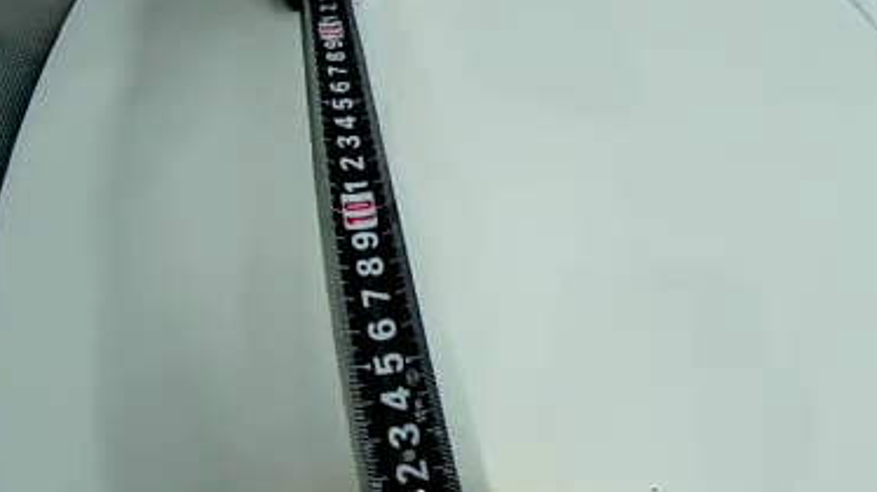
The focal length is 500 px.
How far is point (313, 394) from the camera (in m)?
0.139
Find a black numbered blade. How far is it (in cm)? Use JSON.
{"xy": [402, 436], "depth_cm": 12.2}
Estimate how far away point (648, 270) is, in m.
0.150
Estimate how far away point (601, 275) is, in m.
0.150
